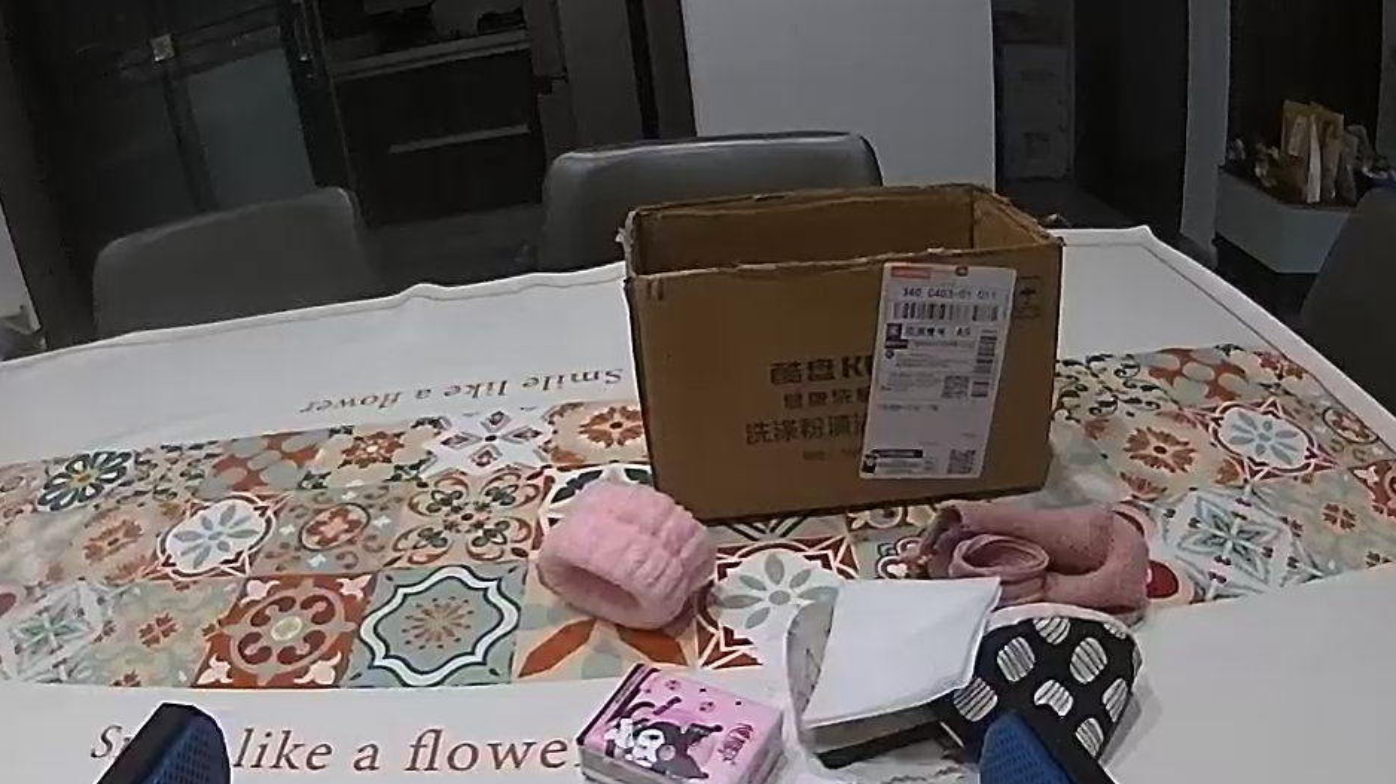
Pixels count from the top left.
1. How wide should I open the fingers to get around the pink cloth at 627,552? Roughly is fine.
3 in or so.
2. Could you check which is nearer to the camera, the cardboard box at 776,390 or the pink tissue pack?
The pink tissue pack is closer to the camera.
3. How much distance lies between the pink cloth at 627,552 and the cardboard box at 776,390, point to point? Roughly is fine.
That's roughly 5 in.
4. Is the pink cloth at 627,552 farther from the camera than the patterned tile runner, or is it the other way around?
That's the patterned tile runner.
